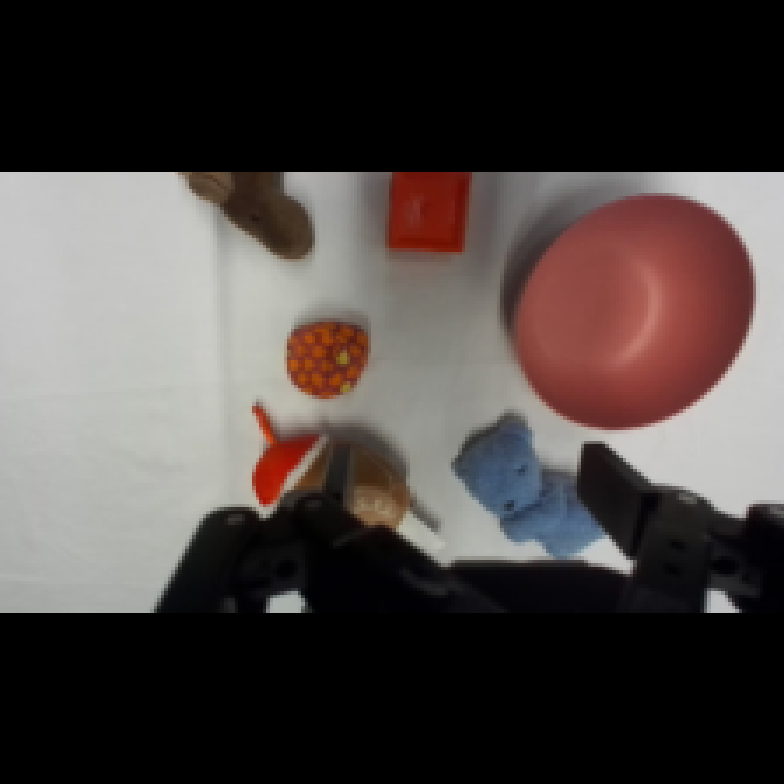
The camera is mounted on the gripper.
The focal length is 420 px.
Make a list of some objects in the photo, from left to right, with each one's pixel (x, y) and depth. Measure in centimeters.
- brown plush toy: [257, 204]; 29.9 cm
- orange patterned bean bag: [327, 358]; 33.7 cm
- brown plush toy with red hat: [379, 495]; 34.8 cm
- red plastic block: [428, 211]; 30.2 cm
- blue teddy bear: [502, 467]; 37.2 cm
- pink bowl: [642, 306]; 36.5 cm

